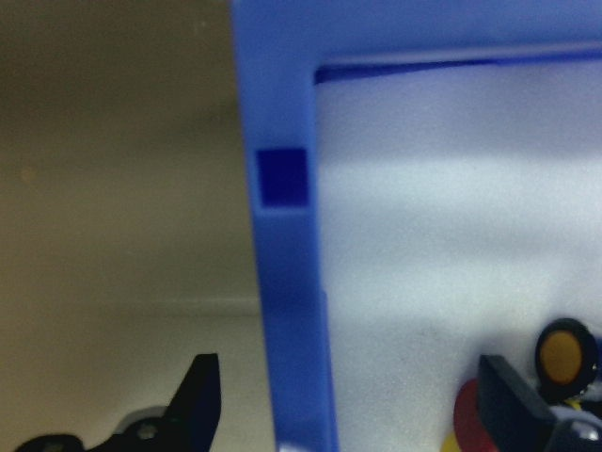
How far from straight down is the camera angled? Approx. 18 deg
